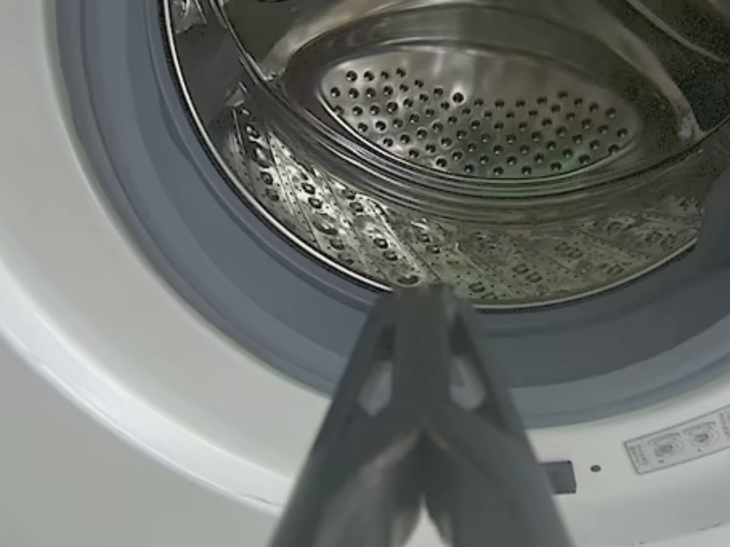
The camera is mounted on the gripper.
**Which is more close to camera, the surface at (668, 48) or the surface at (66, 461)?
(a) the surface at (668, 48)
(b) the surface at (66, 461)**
b

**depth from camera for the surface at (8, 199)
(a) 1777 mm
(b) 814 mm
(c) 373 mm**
c

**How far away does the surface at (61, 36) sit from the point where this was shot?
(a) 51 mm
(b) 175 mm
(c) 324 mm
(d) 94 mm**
c

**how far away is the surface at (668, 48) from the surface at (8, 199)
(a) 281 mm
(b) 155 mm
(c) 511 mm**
c

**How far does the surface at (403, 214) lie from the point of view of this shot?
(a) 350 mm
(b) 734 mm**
b

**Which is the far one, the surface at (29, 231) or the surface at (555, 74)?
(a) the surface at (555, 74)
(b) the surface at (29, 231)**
a

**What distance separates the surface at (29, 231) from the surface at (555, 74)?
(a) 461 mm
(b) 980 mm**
a

